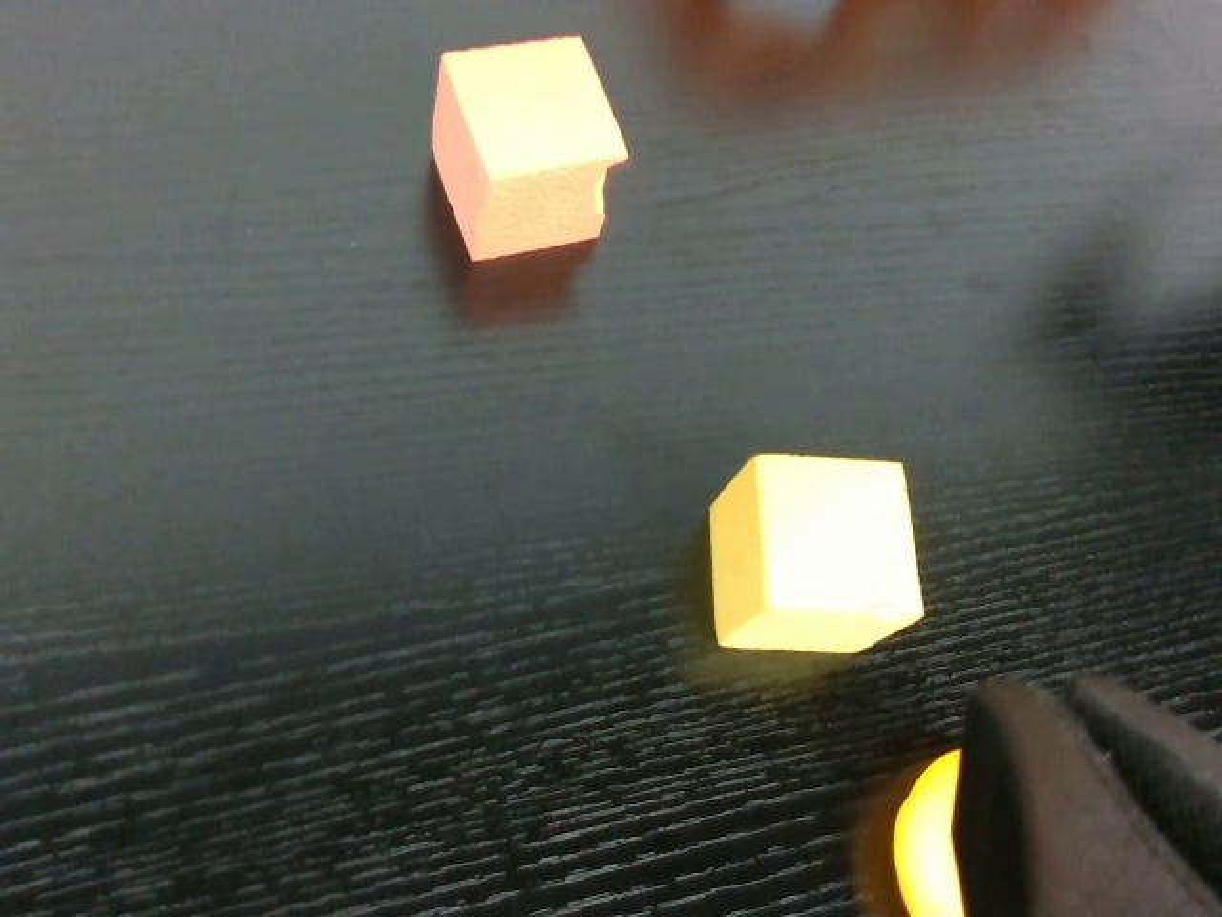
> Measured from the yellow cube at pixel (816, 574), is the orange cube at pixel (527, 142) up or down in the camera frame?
Up
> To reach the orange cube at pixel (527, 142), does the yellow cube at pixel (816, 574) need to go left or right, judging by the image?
Left
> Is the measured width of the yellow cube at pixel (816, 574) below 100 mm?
Yes
